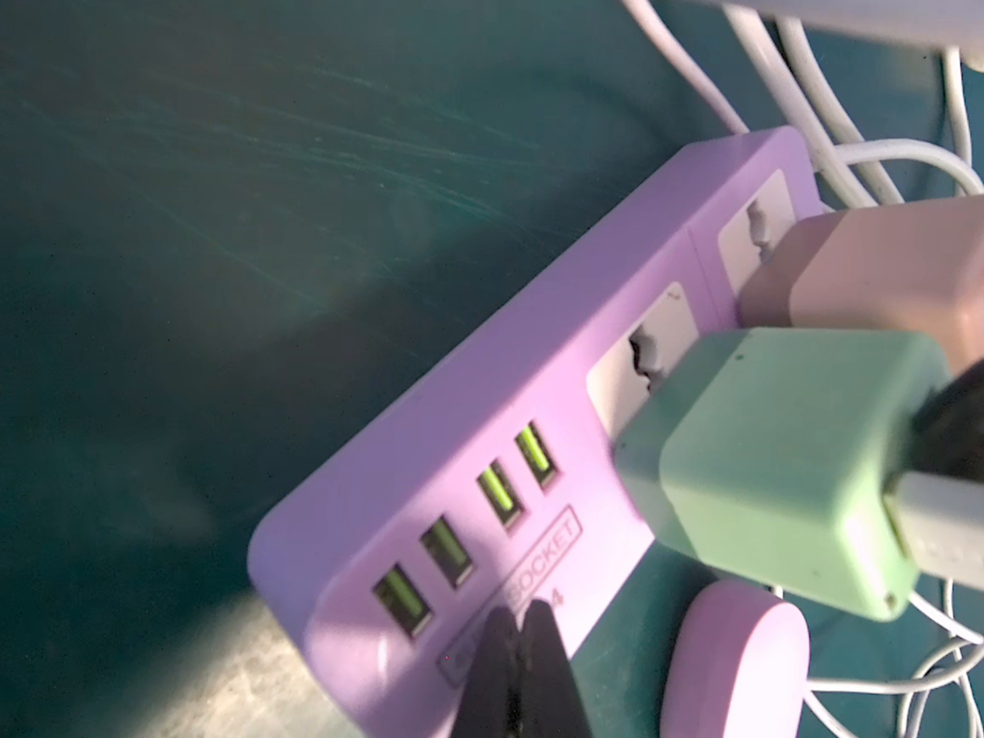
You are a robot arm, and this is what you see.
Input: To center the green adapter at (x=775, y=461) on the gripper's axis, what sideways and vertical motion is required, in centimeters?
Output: right by 4.2 centimeters / up by 2.2 centimeters
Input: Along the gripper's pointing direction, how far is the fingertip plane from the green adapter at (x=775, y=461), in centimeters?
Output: 1.0 centimeters
